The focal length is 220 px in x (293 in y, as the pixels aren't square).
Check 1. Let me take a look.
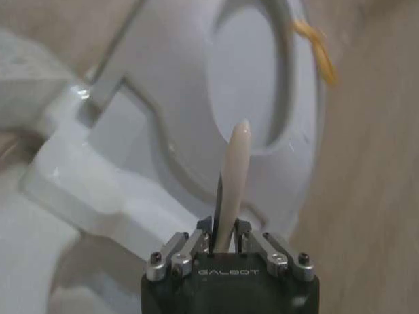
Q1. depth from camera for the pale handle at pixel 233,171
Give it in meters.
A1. 0.164

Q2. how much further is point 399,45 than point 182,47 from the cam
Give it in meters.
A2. 0.482

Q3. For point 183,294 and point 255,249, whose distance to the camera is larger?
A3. point 255,249

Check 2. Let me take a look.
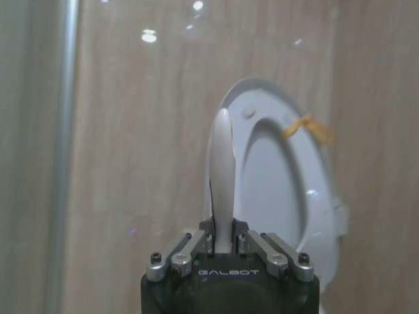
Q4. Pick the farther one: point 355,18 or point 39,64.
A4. point 355,18

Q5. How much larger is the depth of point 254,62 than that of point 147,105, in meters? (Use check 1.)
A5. 0.149

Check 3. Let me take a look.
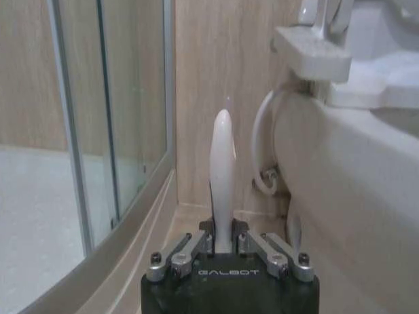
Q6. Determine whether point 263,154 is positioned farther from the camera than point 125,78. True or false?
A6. True

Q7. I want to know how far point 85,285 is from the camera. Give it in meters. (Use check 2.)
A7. 0.710

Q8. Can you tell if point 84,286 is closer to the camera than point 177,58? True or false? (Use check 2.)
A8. True

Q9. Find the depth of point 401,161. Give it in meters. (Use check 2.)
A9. 0.716

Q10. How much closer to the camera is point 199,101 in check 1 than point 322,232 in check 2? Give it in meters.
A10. 0.264

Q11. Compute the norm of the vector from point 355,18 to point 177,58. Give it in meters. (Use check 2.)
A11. 0.789

